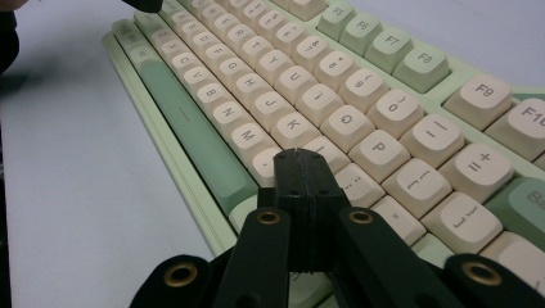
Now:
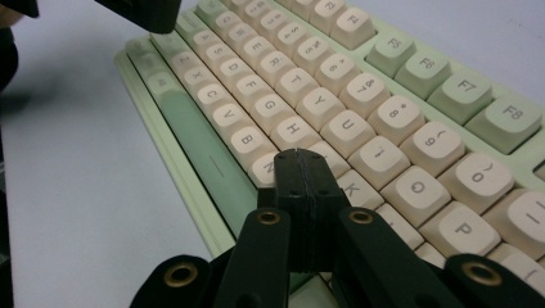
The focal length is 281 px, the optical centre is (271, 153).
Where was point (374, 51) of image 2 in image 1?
[321, 20]
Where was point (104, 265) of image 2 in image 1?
[89, 206]
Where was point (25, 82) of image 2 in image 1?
[23, 65]
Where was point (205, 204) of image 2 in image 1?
[173, 146]
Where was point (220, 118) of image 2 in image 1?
[189, 78]
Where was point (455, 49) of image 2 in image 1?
[404, 24]
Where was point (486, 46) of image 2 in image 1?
[430, 21]
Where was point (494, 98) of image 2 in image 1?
[412, 49]
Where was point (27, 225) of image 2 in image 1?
[23, 179]
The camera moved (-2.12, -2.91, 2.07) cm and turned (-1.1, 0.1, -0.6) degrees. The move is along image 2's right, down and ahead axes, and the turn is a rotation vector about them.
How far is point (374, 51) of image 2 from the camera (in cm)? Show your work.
Same point in image 1: (321, 20)
Lens distortion: small
With the camera's turn undone = (321, 20) rotated by (1.1, -0.1, 0.6) degrees = (322, 14)
Parallax in x = 322 - 374 = -52 px
Pixels from centre = 322 - 271 = 51 px
Depth = (focal length · move right - pixels from centre · move ahead) / parallax = (281 · (-2.12) - 51 · 2.07) / (-52) = (-595.72 - 105.57) / (-52) = -701.29 / (-52) = 13.5 cm
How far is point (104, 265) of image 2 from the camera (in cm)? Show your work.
Same point in image 1: (89, 206)
Lens distortion: small
With the camera's turn undone = (89, 206) rotated by (1.1, -0.1, 0.6) degrees = (88, 199)
Parallax in y = 199 - 265 = -66 px
Pixels from centre = 199 - 153 = 46 px
Depth = (focal length · move down - pixels from centre · move ahead) / parallax = (281 · (-2.91) - 46 · 2.07) / (-66) = (-817.71 - 95.22) / (-66) = -912.93 / (-66) = 13.8 cm
